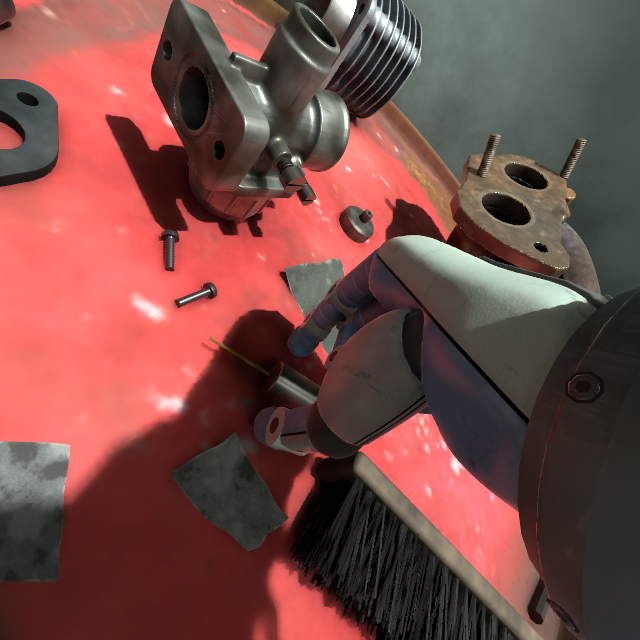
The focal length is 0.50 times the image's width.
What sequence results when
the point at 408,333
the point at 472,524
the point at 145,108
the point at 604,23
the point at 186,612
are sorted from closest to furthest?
the point at 408,333, the point at 186,612, the point at 145,108, the point at 472,524, the point at 604,23

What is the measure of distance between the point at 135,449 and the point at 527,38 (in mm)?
1443

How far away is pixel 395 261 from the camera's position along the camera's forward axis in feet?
0.33

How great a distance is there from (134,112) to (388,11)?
24.4 cm

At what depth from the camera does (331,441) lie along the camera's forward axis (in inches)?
3.65

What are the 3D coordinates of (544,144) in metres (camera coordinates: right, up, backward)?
(0.775, 0.606, -1.158)

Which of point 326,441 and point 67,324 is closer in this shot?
point 326,441

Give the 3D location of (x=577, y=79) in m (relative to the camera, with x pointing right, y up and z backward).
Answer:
(0.792, 0.739, -1.031)

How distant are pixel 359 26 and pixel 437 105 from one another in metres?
1.12

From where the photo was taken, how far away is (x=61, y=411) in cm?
10.8

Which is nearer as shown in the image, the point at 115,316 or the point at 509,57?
the point at 115,316

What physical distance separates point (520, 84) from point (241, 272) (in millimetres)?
1354

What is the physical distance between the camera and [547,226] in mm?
253

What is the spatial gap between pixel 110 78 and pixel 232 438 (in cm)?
19.7

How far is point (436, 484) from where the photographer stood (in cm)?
20.7

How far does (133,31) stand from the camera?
0.674 feet

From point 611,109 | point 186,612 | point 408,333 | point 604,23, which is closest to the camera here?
point 408,333

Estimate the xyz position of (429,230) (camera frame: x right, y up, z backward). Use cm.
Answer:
(12.4, 10.1, -37.8)

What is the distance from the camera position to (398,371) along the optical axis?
76 mm

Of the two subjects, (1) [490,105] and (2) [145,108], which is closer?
(2) [145,108]

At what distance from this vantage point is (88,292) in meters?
0.13

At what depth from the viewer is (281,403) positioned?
0.529ft

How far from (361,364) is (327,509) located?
90 millimetres
